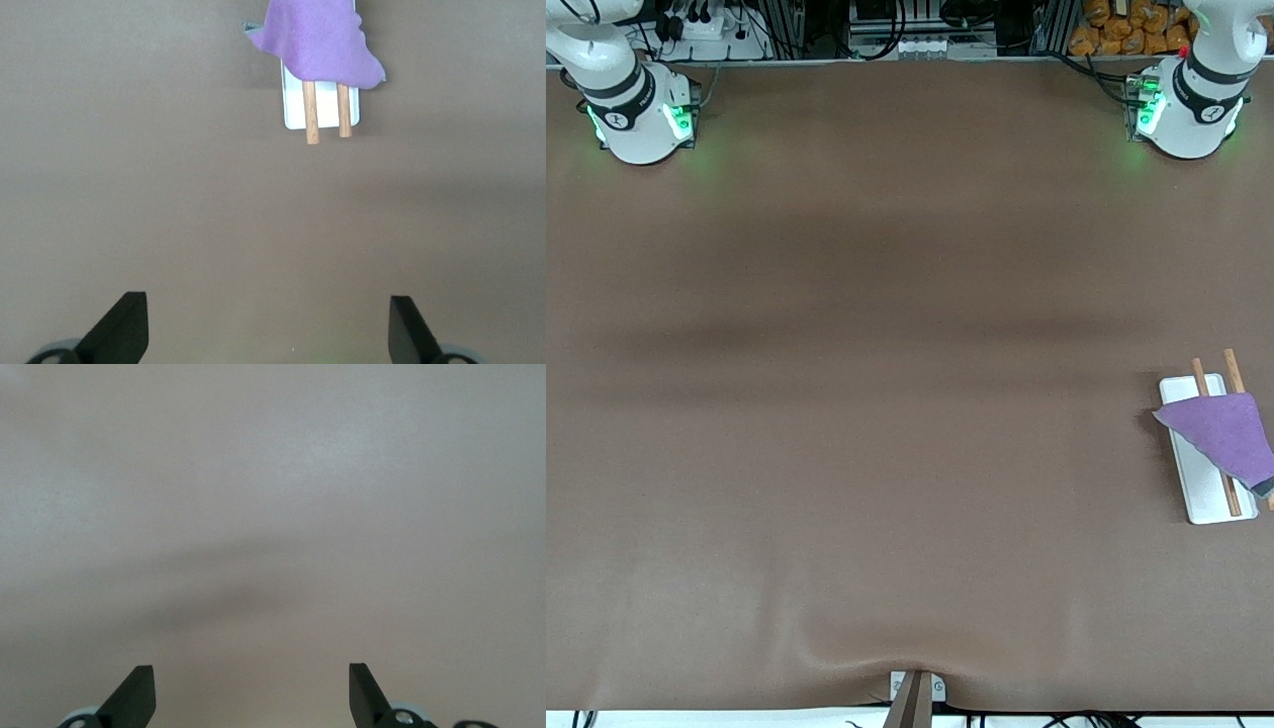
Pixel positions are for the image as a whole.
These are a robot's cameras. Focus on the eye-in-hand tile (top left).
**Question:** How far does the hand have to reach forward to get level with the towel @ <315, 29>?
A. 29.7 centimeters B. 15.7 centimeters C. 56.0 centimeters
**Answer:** A. 29.7 centimeters

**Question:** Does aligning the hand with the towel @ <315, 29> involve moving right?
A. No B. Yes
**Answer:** B. Yes

